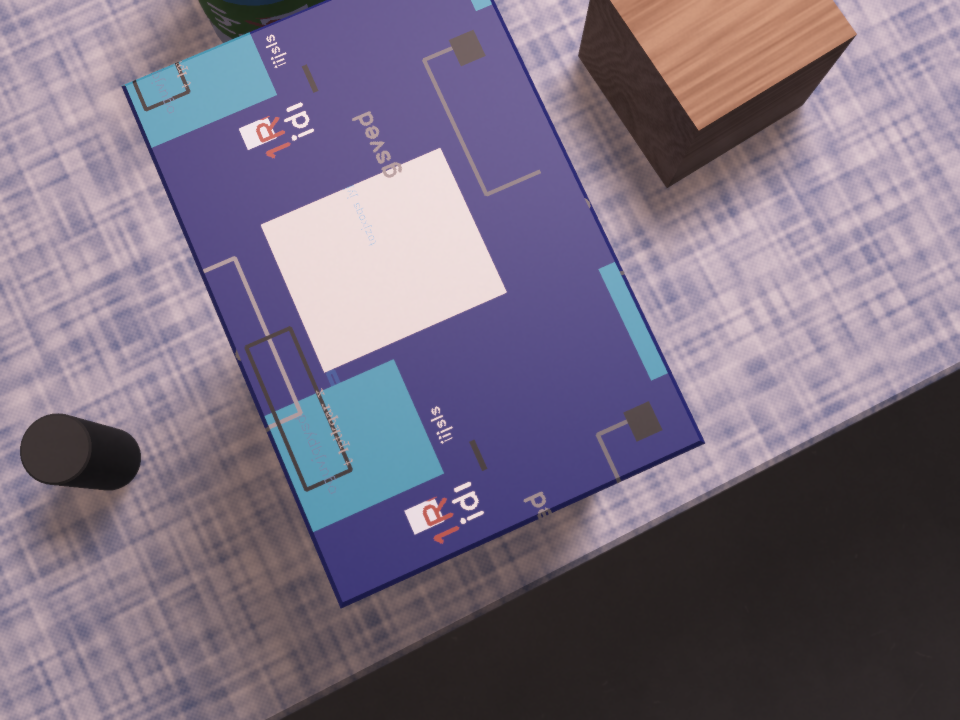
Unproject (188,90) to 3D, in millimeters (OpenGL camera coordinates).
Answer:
(-48, 45, -185)

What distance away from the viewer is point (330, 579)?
174 millimetres

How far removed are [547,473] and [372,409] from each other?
1.16 inches

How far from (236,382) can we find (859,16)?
226mm

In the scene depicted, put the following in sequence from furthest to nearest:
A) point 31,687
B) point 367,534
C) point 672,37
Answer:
point 31,687, point 672,37, point 367,534

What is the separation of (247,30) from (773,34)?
0.488ft

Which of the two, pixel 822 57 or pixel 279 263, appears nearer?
pixel 279 263

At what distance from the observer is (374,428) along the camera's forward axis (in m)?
0.177

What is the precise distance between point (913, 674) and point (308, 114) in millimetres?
991

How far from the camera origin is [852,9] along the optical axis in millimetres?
355

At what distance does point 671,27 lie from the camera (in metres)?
0.300

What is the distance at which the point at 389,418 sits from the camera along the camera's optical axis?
0.177 m

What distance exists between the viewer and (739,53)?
299 millimetres

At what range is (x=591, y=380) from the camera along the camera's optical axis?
7.00 inches

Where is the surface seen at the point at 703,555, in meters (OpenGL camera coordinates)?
(0.207, -0.181, -1.035)

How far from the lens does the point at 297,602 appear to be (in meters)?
0.327

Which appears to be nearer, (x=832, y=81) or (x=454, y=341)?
(x=454, y=341)
